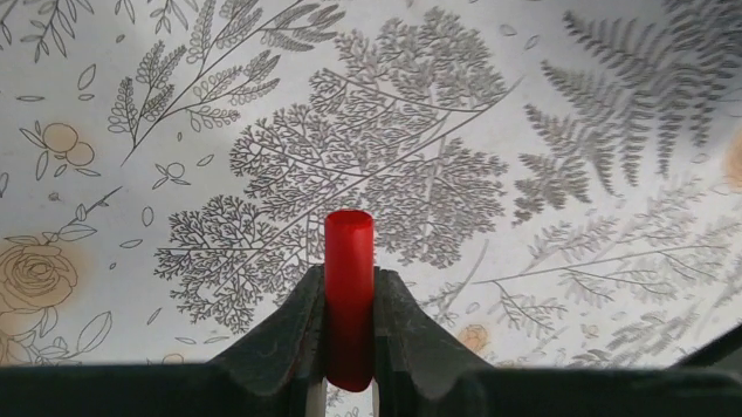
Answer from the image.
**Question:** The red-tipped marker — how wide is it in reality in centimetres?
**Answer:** Roughly 1.0 centimeters

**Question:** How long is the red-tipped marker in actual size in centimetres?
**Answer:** Roughly 4.1 centimeters

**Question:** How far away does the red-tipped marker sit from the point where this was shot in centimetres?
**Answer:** Roughly 10.8 centimeters

